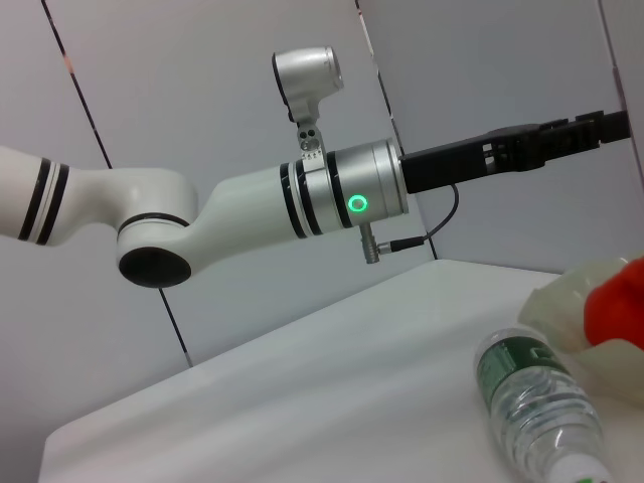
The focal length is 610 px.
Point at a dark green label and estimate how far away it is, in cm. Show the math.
Pixel: (513, 354)
Endpoints: (478, 383), (551, 349)
Size in pixels = sqrt((551 - 478)^2 + (383 - 349)^2) = 81 px
Actual size: about 5.5 cm
Depth = focal length * actual size / size in pixels = 610 * 5.5 / 81 = 41.4 cm
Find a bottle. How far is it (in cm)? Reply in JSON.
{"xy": [546, 430], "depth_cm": 34.0}
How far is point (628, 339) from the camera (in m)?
0.440
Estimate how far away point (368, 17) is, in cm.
85.9
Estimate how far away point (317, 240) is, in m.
0.870
